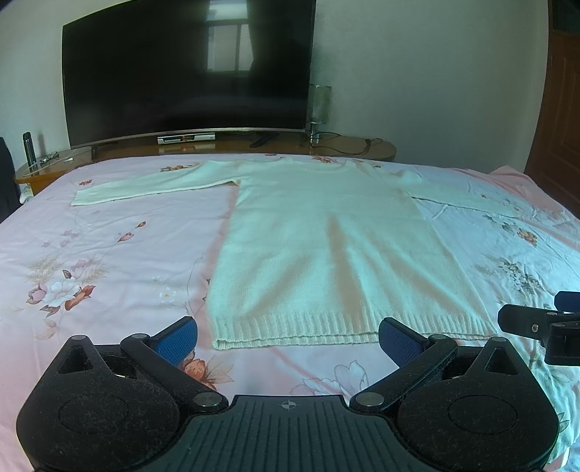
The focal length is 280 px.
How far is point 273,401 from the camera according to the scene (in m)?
0.060

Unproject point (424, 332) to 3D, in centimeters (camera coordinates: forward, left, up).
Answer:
(26.6, -14.7, -10.3)

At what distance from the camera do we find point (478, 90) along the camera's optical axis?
120.8cm

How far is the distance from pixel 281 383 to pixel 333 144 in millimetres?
1146

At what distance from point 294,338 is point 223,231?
21.2 cm

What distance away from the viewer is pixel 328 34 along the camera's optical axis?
42.97 inches

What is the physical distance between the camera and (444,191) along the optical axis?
645mm

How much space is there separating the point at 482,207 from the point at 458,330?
48.6 centimetres

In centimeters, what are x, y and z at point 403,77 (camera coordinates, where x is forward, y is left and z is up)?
(120.9, -59.1, 84.4)

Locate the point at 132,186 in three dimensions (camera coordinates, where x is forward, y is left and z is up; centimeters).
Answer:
(52.7, 33.7, 11.2)

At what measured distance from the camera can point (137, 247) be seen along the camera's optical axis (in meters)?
0.358

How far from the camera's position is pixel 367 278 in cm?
34.1

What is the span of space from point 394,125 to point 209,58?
3.244 ft

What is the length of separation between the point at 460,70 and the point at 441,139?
0.458 meters

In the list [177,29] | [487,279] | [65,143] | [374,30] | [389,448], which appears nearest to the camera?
[389,448]

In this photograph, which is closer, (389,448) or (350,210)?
(389,448)

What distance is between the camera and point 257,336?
256 mm

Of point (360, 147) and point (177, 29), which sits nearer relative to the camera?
point (177, 29)

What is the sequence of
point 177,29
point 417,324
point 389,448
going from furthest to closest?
point 177,29
point 417,324
point 389,448

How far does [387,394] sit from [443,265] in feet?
1.235

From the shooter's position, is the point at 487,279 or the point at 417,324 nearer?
the point at 417,324

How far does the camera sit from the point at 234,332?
0.257 m

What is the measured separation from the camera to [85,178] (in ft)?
1.861
